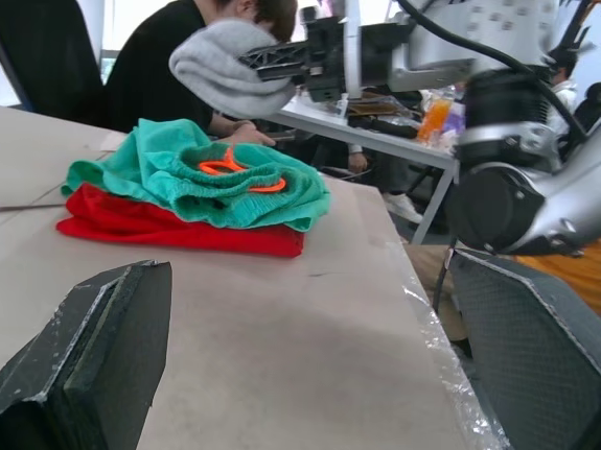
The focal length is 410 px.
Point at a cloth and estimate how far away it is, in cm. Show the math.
Position in the image: (154, 169)
Opposite edges: (114, 154), (328, 203)
Apparent size = sqrt((328 - 114)^2 + (203 - 154)^2) = 220 px
True size: about 24.7 cm
Distance = focal length * true size / apparent size = 410 * 24.7 / 220 = 46.0 cm
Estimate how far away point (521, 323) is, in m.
0.073
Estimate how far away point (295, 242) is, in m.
0.411
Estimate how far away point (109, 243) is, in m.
0.353
